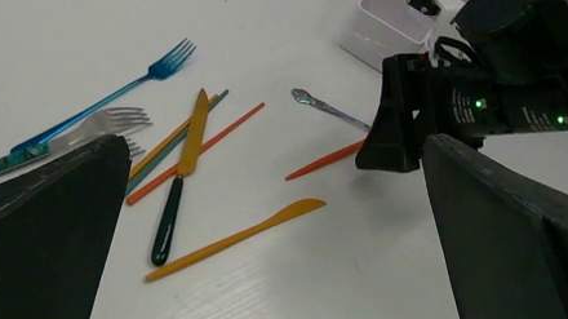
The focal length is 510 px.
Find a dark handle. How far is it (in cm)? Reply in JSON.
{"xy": [163, 243], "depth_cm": 41.7}
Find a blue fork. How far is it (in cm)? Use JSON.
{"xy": [168, 65], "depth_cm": 54.9}
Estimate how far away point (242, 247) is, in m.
0.449
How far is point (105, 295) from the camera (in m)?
0.386
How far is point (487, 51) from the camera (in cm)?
33.7
